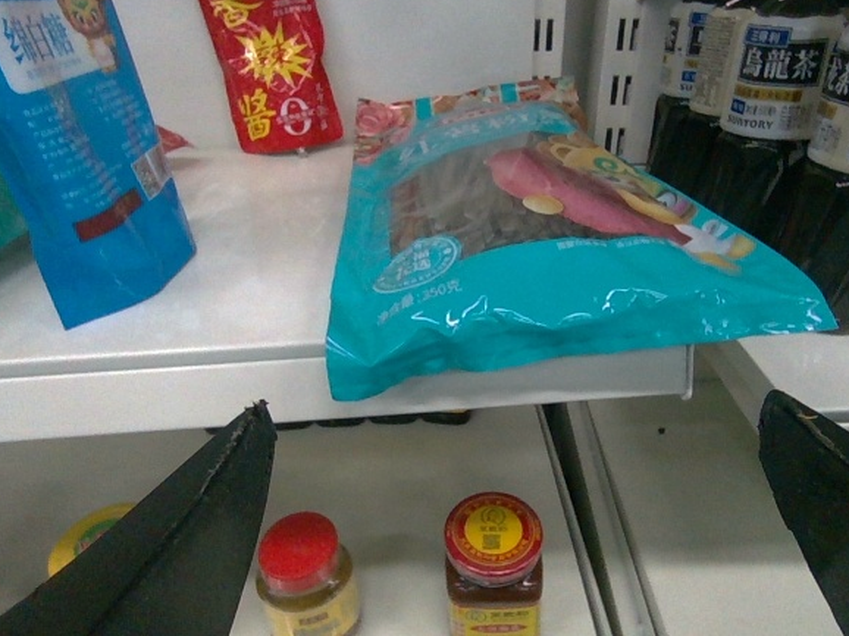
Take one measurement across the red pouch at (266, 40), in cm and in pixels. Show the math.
Real size: about 9.0 cm
Edge pixels: (218, 55), (321, 25)
Size in pixels = sqrt((321 - 218)^2 + (55 - 25)^2) = 107 px
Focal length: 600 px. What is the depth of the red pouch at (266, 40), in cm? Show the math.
Distance = focal length * real size / size in pixels = 600 * 9.0 / 107 = 50.5 cm
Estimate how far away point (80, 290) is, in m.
0.279
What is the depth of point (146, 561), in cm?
6.5
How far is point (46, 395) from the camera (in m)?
0.267
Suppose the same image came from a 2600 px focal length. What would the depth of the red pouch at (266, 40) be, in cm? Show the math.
Distance = focal length * real size / size in pixels = 2600 * 9.0 / 107 = 218.7 cm
